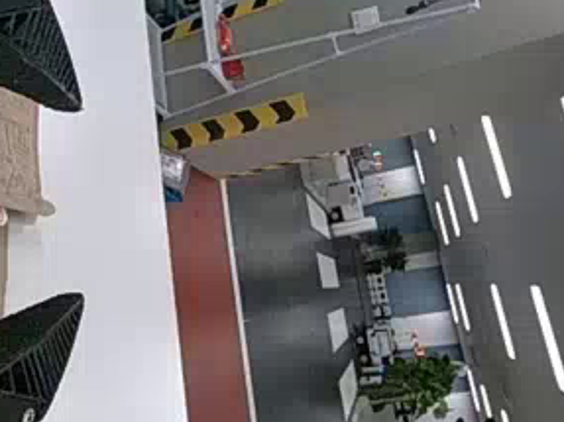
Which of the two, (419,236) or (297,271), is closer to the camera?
(297,271)

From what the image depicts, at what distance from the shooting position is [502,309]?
759.1 cm

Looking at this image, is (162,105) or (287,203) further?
(287,203)

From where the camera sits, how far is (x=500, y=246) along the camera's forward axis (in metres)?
7.05

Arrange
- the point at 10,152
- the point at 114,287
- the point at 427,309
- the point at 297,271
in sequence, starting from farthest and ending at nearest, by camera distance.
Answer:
the point at 427,309, the point at 297,271, the point at 114,287, the point at 10,152

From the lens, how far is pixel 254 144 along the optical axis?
2450 millimetres

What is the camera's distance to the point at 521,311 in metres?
6.62

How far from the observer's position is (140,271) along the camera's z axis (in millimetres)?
408

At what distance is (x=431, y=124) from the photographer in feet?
8.54

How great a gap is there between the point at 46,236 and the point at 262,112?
1936 mm

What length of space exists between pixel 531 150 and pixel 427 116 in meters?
3.00

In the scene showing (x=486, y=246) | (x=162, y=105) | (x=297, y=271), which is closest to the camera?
(x=162, y=105)

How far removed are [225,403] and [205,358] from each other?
0.37 m

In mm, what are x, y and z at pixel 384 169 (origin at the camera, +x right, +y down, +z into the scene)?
(3034, -1251, 13148)

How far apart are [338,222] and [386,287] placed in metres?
5.33

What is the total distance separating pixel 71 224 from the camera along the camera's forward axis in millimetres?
328

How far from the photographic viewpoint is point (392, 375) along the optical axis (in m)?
8.66

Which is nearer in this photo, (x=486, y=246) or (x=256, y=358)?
(x=256, y=358)

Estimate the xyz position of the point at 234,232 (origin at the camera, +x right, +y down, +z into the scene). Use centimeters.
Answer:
(-38.6, 17.2, 340.5)

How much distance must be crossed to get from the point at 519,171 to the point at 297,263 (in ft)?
9.48

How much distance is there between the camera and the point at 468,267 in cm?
988.7

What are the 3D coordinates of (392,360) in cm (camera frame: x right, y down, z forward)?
(224.4, 308.6, 911.0)

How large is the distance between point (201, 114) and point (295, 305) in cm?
302.4
